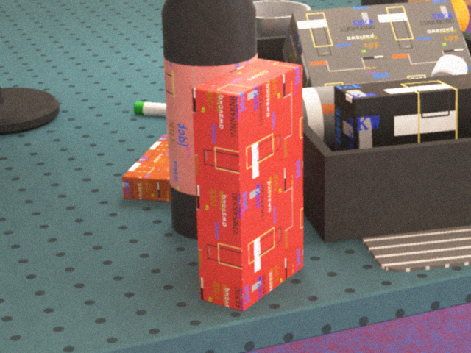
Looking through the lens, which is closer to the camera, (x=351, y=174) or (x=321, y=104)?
(x=351, y=174)

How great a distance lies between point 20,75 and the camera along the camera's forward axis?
1.438 metres

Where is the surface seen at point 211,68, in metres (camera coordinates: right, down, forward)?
(-0.019, -0.084, 0.908)

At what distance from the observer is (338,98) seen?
1034 millimetres

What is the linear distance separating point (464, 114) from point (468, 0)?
474.5 centimetres

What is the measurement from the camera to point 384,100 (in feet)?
3.263

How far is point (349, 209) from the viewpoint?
3.090 ft

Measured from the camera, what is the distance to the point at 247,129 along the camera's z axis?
0.803 m

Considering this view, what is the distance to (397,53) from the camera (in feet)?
3.888

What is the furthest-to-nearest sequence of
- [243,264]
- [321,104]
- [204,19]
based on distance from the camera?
1. [321,104]
2. [204,19]
3. [243,264]

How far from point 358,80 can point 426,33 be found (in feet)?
0.328

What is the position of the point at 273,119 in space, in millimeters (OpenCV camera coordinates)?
(27, -41, 830)

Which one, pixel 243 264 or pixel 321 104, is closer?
pixel 243 264

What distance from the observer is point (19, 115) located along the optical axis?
1.230 m

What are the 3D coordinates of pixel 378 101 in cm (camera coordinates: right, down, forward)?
(12.3, -6.5, 99.3)

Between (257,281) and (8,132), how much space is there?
46.6cm

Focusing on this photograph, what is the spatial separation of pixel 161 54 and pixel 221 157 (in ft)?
2.370

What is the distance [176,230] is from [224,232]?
155mm

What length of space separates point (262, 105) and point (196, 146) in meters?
0.055

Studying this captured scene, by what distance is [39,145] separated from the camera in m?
1.195

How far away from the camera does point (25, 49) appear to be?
1.554m

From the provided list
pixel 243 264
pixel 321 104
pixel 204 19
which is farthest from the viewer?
pixel 321 104
